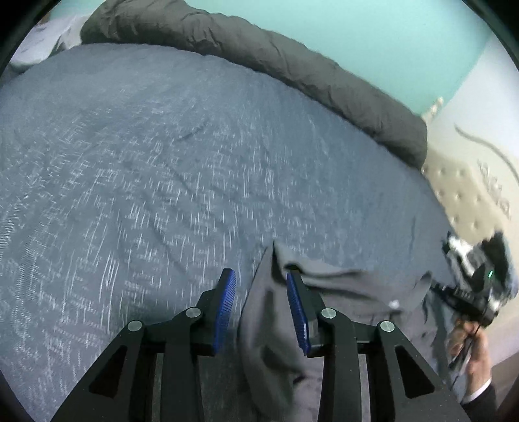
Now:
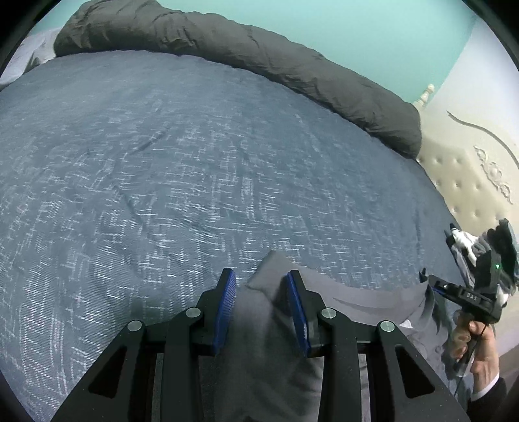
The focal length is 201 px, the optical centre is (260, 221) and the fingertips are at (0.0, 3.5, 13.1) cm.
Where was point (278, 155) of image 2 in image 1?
[293, 154]
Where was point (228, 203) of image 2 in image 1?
[255, 188]
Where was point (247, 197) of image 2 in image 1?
[269, 184]
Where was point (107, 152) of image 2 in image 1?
[155, 137]
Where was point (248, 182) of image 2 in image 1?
[270, 173]
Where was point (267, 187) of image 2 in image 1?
[284, 179]
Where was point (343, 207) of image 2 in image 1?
[345, 204]
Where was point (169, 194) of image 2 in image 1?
[211, 176]
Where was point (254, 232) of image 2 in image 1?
[274, 211]
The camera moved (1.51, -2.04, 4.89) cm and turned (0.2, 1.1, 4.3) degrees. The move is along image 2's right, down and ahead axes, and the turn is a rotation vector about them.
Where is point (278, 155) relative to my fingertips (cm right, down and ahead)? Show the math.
Match in image 1: (293, 154)
Lens distortion: small
Without the rotation = (293, 154) rotated by (-0.2, -1.1, -4.3) degrees = (284, 153)
Parallax in x = 284 - 278 = 6 px, too small to triangulate
Estimated depth: about 25.9 cm
Right of the camera: about 2.4 cm
Down from the camera: about -8.9 cm
From the fingertips = (right, down, depth) - fingertips = (2.4, -8.9, 25.9) - (0.0, 3.5, 13.1) = (2.4, -12.4, 12.8) cm
If I closed now, would that point be between the fingertips? no
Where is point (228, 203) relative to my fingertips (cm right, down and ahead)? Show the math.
Match in image 1: (255, 188)
Lens distortion: small
Without the rotation = (255, 188) rotated by (-0.2, -1.1, -4.3) degrees = (249, 189)
Parallax in x = 249 - 228 = 21 px
Pixels from centre = 249 - 260 = -11 px
Depth = (focal length * move right - pixels from centre * move ahead) / parallax = (201 * 1.51 - (-11) * 4.89) / 21 = (303.51 - (-53.79)) / 21 = 357.3 / 21 = 17.0 cm
Right of the camera = (x - centre x) * depth / focal length = (228 - 260) * 17.0 / 201 = -2.7 cm
Down from the camera = (y - centre y) * depth / focal length = (203 - 221) * 17.0 / 201 = -1.5 cm
From the fingertips = (right, down, depth) - fingertips = (-2.7, -1.5, 17.0) - (0.0, 3.5, 13.1) = (-2.7, -5.0, 3.9) cm
If I closed now, would that point be between the fingertips? no
